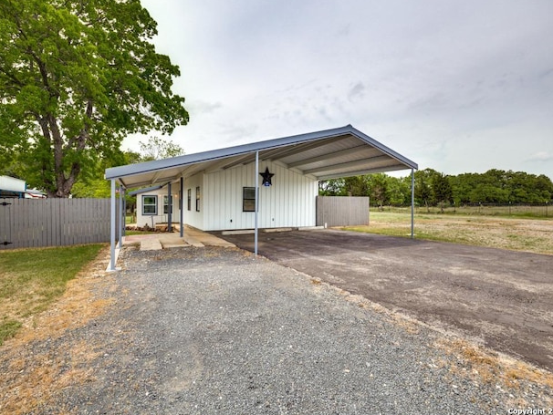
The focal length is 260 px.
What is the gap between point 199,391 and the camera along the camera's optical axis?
1894mm

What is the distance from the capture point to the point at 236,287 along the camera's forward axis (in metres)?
4.38

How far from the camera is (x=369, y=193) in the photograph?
47450mm

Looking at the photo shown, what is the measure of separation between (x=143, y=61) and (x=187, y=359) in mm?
13780

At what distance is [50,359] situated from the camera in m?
2.31

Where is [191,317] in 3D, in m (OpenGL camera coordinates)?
(-1.05, -1.36, -3.20)

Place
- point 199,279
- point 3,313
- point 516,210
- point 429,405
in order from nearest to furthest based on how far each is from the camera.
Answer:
point 429,405, point 3,313, point 199,279, point 516,210

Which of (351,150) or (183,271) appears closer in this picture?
(183,271)

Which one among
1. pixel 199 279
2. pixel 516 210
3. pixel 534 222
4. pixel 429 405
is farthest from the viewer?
pixel 516 210

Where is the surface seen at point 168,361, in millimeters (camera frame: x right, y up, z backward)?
(-946, -1350, -2275)

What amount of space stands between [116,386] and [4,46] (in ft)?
39.2

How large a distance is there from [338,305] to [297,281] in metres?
1.24

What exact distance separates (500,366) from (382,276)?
2946 mm

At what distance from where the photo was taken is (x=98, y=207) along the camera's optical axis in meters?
9.55

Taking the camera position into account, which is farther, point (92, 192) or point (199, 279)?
point (92, 192)

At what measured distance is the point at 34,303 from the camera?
3.63 m

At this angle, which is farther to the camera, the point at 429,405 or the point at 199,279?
the point at 199,279

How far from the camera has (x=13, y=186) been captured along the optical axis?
2314cm

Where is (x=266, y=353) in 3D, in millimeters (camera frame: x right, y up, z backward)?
(-88, -1350, -2402)

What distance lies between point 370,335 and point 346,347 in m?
0.40

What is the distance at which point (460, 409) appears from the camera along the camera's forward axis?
5.56 ft

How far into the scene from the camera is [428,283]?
15.4 ft

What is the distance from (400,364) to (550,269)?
6034 millimetres
